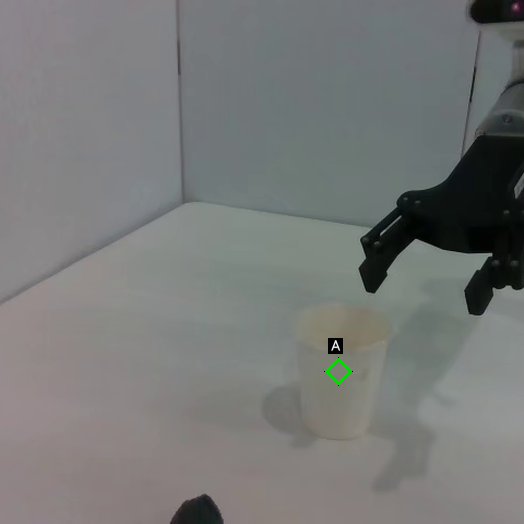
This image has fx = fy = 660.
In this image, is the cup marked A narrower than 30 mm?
No
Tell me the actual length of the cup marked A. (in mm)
The span of the cup marked A along its longest direction is 100 mm.
